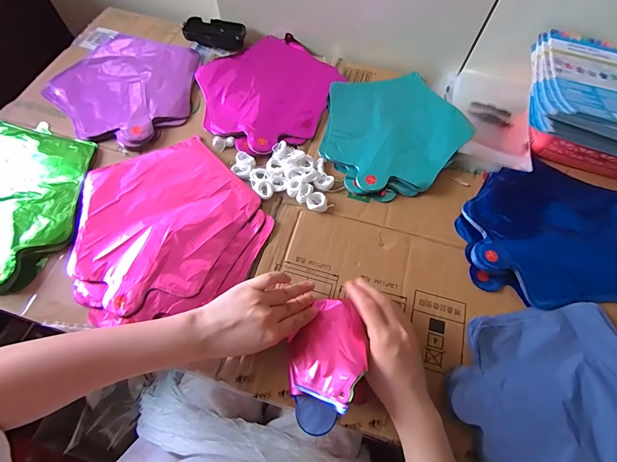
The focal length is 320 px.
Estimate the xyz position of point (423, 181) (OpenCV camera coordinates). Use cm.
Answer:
(16.7, -7.1, 47.0)

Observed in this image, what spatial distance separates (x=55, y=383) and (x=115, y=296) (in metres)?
0.11

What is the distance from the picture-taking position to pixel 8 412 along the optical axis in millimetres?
271

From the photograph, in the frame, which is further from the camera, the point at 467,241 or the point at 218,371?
the point at 467,241

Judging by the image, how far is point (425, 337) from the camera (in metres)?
0.40

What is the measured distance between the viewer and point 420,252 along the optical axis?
0.44 metres

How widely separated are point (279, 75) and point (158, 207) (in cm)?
31.4

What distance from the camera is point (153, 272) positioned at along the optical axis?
399mm

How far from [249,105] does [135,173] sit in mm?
207

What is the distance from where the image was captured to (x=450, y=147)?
0.50 metres

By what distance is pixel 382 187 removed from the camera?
0.47 meters

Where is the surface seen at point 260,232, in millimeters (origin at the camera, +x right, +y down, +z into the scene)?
(-65, 3, 440)

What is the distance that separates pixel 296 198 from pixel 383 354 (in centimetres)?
23.8

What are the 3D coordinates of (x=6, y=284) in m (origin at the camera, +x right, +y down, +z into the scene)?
(-0.368, 0.065, 0.394)

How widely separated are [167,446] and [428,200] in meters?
0.51

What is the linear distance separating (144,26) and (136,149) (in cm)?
33.6

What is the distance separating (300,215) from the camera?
1.495ft

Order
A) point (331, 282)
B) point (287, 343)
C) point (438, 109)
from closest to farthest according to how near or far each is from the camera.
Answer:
point (287, 343) → point (331, 282) → point (438, 109)

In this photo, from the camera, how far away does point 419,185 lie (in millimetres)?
471

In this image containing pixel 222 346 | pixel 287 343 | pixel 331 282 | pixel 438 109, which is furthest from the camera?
pixel 438 109

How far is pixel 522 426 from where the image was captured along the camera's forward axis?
0.35 metres

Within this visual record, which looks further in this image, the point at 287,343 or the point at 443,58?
the point at 443,58

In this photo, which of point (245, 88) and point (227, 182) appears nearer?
point (227, 182)
